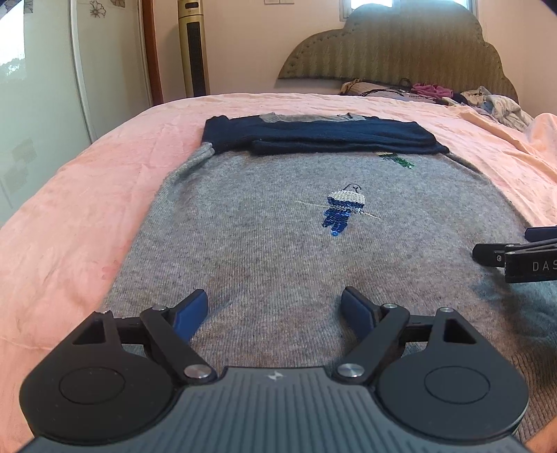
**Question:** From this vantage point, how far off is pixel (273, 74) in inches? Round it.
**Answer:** 52

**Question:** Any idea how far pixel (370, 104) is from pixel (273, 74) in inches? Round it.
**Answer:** 37

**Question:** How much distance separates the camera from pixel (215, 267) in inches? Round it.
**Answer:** 6

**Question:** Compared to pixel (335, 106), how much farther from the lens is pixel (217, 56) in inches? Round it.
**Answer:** 26

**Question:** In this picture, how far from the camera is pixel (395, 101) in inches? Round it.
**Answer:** 28

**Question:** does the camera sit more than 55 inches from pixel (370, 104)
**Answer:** no

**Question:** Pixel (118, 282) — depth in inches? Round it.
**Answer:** 6

